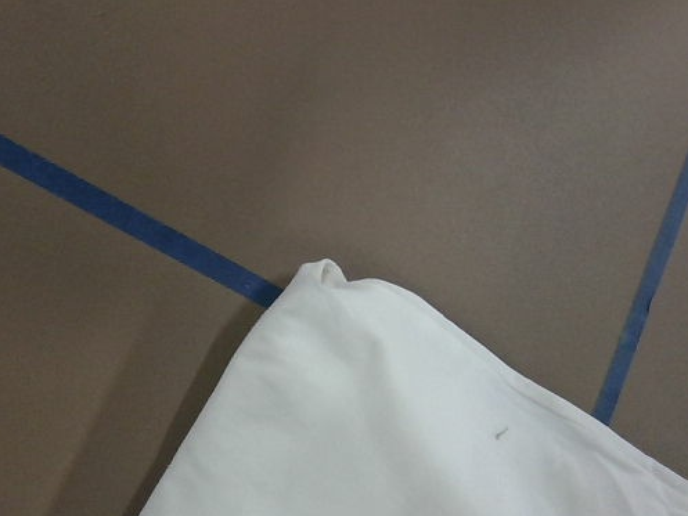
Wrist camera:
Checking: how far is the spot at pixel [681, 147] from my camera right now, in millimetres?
about 318 millimetres
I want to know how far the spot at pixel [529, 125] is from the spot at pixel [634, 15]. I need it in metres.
about 0.084 metres
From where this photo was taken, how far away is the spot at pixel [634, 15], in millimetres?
about 320 millimetres
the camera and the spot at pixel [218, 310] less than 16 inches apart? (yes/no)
yes
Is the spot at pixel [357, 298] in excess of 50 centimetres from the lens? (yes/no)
no
